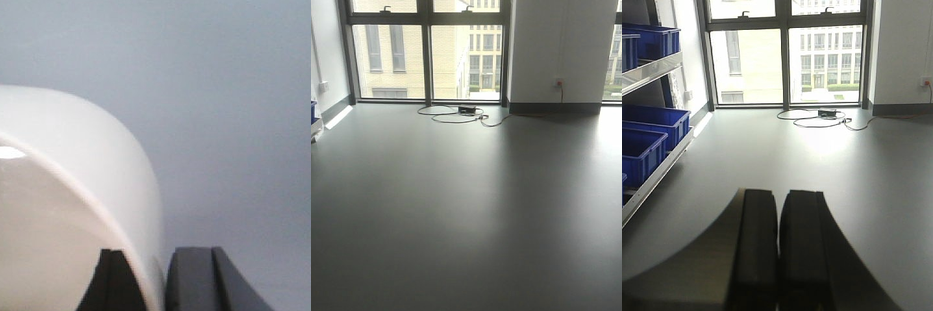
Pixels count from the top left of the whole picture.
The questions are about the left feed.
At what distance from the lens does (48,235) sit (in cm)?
16.8

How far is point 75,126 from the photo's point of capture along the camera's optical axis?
124 mm

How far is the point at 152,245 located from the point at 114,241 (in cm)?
3.8

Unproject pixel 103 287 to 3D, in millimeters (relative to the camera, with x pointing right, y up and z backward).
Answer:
(-11, -28, -94)

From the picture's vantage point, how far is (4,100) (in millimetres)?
123

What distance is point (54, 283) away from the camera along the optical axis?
6.75 inches

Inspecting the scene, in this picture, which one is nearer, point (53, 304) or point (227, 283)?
point (227, 283)

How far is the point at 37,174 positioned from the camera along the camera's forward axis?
0.534ft

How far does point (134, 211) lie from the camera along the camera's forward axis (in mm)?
119

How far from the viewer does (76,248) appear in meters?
0.167

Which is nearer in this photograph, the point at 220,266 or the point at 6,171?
the point at 220,266

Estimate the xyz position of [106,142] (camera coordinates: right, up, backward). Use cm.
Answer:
(-1.4, 0.4, -12.9)

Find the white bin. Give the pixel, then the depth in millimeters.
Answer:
[54,158], 98 millimeters

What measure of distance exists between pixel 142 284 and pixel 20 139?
40mm

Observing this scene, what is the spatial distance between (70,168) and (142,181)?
45mm

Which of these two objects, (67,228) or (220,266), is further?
(67,228)

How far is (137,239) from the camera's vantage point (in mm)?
108
